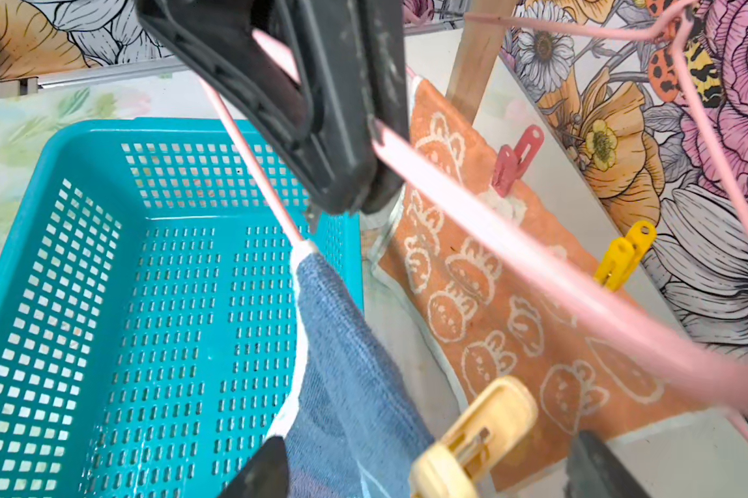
Slicing the image top to bottom at a point between the yellow clothespin near 631,247 and the red clothespin near 513,163, would the red clothespin near 513,163 be in the left or right half?
left
To line the yellow clothespin near 631,247 up horizontally with the red clothespin near 513,163 in the image, which way should it not slide, right or left?
right
